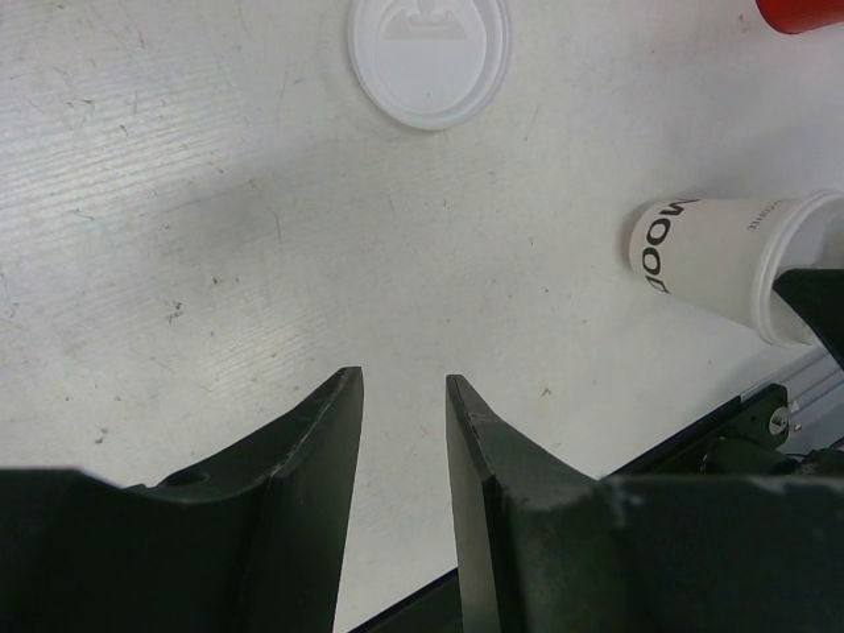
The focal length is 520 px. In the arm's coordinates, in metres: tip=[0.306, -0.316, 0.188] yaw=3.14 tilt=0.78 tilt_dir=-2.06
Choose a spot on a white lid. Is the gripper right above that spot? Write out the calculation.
White lid: at (429, 58)
Going straight down, the gripper lands at: (292, 293)
Error right in the image ≈ 0.078 m
Error up in the image ≈ 0.131 m
Image right, in the arm's axes = (cos(yaw), sin(yaw)) = (cos(3.14), sin(3.14)) = (-1.000, 0.002)
Image up, in the arm's axes = (-sin(yaw), cos(yaw)) = (-0.002, -1.000)
Move = error right × image right + error up × image up = 0.078 × (-1.000, 0.002) + 0.131 × (-0.002, -1.000) = (-0.078, -0.131) m
New position = tip + move = (0.306, -0.316) + (-0.078, -0.131) = (0.228, -0.447) m
Distance to move = √((-0.078)² + (-0.131)²) = 0.152 m
Lined up (within 0.02 m)? 0.152 ≥ 0.02, so no
